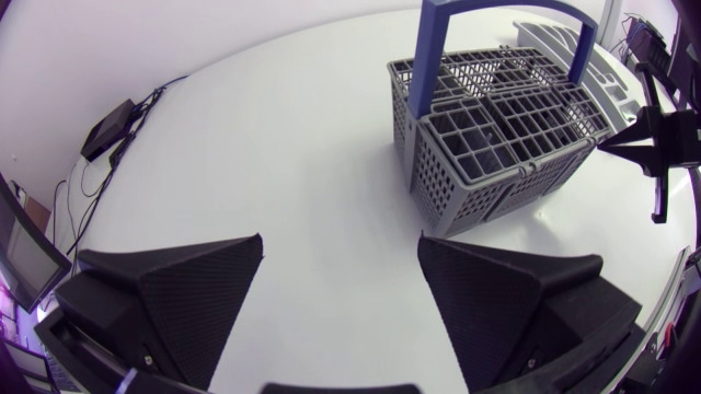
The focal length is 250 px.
**checking depth order, the basket at <498, 130> or point <516, 80> nearer the camera?**
The basket at <498, 130>.

**Is point <257, 13> less than 0.4 m out from the lens? Return a boolean.**
False

**Work out how far the basket at <498, 130> is from point <362, 193>. Measure in meters.**
0.168 m.

